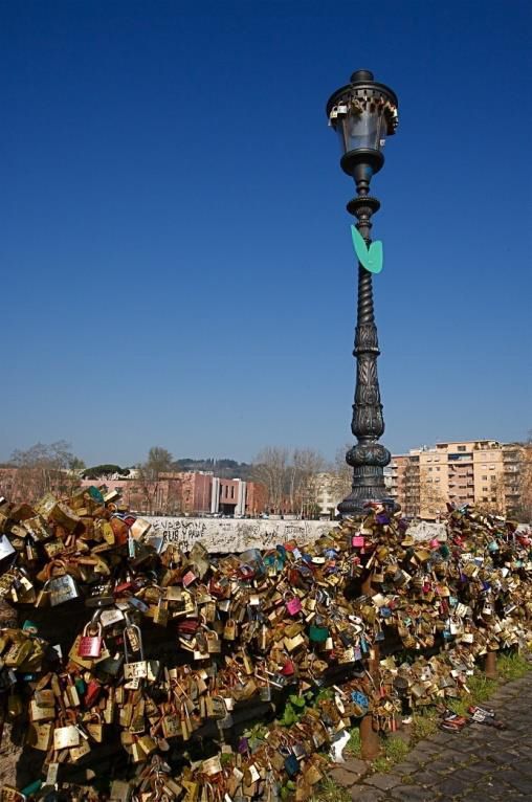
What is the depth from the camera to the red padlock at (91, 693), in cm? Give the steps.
Edge pixels: (96, 679), (88, 707)
Physical span across the line of sight ≈ 12.6 cm
Apparent span = √((96 − 88)² + (707 − 679)²) = 29 px
Focal length ≈ 570 px
Distance = focal length × physical span ÷ apparent span = 570 × 12.6 ÷ 29 = 247.7 cm
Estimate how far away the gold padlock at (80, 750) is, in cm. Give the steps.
Edge pixels: (69, 760), (89, 743)
Physical span across the line of sight ≈ 10.8 cm
Apparent span = √((89 − 69)² + (760 − 743)²) = 26 px
Distance = focal length × physical span ÷ apparent span = 570 × 10.8 ÷ 26 = 236.8 cm
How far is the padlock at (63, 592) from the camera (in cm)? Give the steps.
Edge pixels: (48, 594), (76, 585)
Physical span across the line of sight ≈ 12.4 cm
Apparent span = √((76 − 48)² + (594 − 585)²) = 29 px
Distance = focal length × physical span ÷ apparent span = 570 × 12.4 ÷ 29 = 243.7 cm
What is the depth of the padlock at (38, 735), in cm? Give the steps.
Edge pixels: (40, 723), (40, 751)
Physical span across the line of sight ≈ 11.4 cm
Apparent span = 751 − 723 = 28 px
Distance = focal length × physical span ÷ apparent span = 570 × 11.4 ÷ 28 = 232.1 cm
